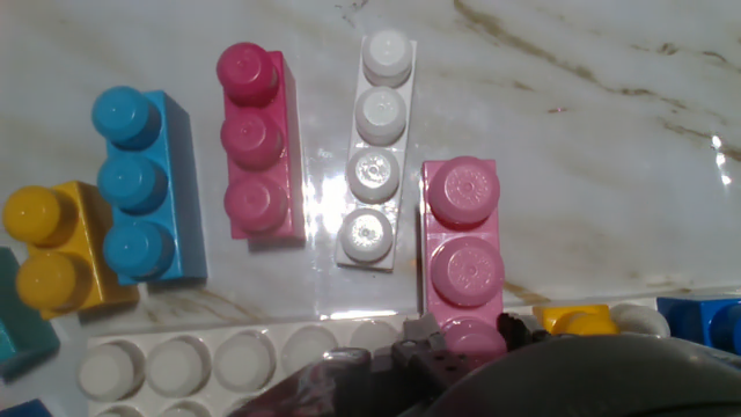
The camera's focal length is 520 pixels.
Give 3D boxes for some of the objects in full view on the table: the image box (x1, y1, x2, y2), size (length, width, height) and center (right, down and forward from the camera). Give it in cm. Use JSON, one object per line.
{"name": "light blue toy block", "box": [91, 87, 207, 285], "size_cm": [9.2, 3.3, 5.8], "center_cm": [-10.9, -0.9, 26.9]}
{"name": "white toy block", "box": [336, 30, 417, 271], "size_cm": [12.0, 3.0, 3.9], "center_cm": [0.4, -2.8, 28.0]}

